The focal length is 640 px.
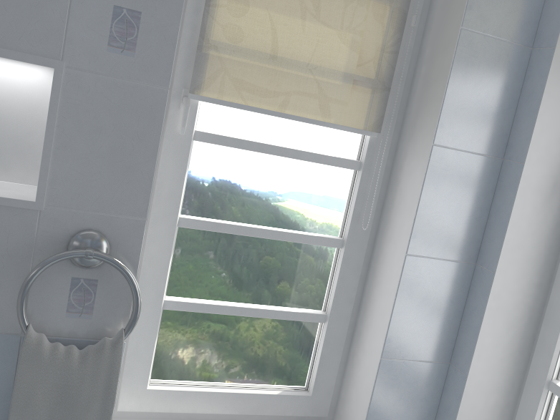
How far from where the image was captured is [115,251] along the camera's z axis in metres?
1.62

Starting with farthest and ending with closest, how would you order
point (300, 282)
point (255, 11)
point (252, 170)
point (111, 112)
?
point (300, 282)
point (252, 170)
point (255, 11)
point (111, 112)

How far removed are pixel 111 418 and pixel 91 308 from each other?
0.28 m

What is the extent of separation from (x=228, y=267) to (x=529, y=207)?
0.91 meters

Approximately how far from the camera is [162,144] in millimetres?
1796

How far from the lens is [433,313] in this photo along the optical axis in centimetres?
194

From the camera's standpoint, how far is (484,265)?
6.28 feet

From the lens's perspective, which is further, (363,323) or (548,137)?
(363,323)

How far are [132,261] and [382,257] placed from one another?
2.59 feet

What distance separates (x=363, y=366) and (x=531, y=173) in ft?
2.59

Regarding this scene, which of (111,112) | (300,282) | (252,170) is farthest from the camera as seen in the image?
(300,282)

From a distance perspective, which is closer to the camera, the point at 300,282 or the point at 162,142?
the point at 162,142

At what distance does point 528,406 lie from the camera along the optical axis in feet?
6.28

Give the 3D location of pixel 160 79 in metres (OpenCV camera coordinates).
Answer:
(-0.29, -0.32, 1.56)

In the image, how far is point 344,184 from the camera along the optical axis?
1.99m

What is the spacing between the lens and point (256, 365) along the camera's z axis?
2034mm

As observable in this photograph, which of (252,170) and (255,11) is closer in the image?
(255,11)

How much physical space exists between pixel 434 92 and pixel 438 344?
0.78 m

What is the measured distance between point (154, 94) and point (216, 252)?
55cm

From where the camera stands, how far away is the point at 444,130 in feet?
5.97

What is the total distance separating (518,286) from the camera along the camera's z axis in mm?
1896

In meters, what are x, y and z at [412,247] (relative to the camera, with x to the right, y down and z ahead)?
(0.40, 0.11, 1.87)

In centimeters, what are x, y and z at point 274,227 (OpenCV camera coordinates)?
(-2, 6, 195)
